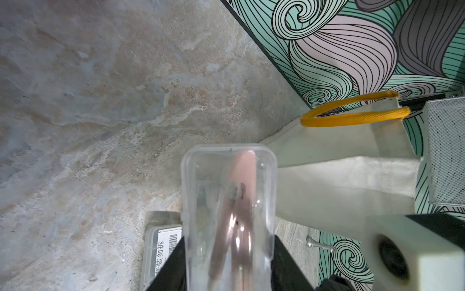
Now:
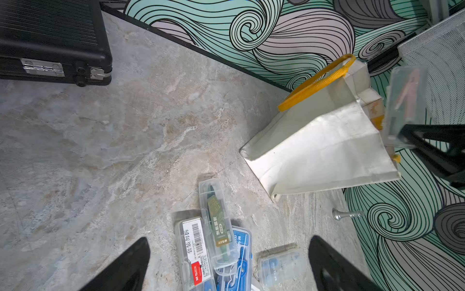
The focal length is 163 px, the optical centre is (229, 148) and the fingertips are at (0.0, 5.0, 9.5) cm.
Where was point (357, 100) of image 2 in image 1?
[420, 159]
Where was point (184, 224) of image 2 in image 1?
[160, 233]
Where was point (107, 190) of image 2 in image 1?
[59, 160]
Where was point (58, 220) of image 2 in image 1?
out of view
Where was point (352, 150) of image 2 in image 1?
[375, 202]
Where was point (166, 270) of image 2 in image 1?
[120, 287]
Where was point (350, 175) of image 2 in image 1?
[361, 226]
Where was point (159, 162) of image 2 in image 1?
[148, 139]
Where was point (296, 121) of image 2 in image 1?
[318, 145]
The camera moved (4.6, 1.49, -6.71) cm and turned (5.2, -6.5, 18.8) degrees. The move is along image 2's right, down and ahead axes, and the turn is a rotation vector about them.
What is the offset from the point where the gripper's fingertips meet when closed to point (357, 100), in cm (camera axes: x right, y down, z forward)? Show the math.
Match in image 1: (420, 159)
Lens distortion: small
With the camera's turn undone = (420, 159) rotated by (-5.2, 6.5, -18.8) degrees = (463, 101)
Shift in x = 463 − 357 = 106 px
Pixels from centre = 463 − 229 = 234 px
Depth = (focal length × move right − pixels from centre × move ahead) ÷ shift = (163 × 4.6 − 234 × (-6.71)) ÷ 106 = (749.8 − (-1570.14)) ÷ 106 = 2319.94 ÷ 106 = 21.9 cm
Right of the camera ≈ 17.2 cm
Down from the camera ≈ -6.0 cm
From the fingertips = (right, down, depth) − fingertips = (17.2, -6.0, 21.9) − (0.0, 5.0, 9.5) = (17.2, -11.0, 12.4) cm
Between the fingers? no
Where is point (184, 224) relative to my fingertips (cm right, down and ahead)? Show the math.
Match in image 1: (160, 233)
Lens distortion: small
With the camera's turn undone = (160, 233) rotated by (-5.2, 6.5, -18.8) degrees = (211, 265)
Shift in y = 265 − 224 = 41 px
Pixels from centre = 265 − 148 = 117 px
Depth = (focal length × move down − pixels from centre × move ahead) ÷ shift = (163 × 1.49 − 117 × (-6.71)) ÷ 41 = (242.87 − (-785.07)) ÷ 41 = 1027.94 ÷ 41 = 25.1 cm
Right of the camera ≈ -7.0 cm
Down from the camera ≈ 10.9 cm
From the fingertips = (right, down, depth) − fingertips = (-7.0, 10.9, 25.1) − (0.0, 5.0, 9.5) = (-7.0, 5.9, 15.6) cm
Between the fingers? no
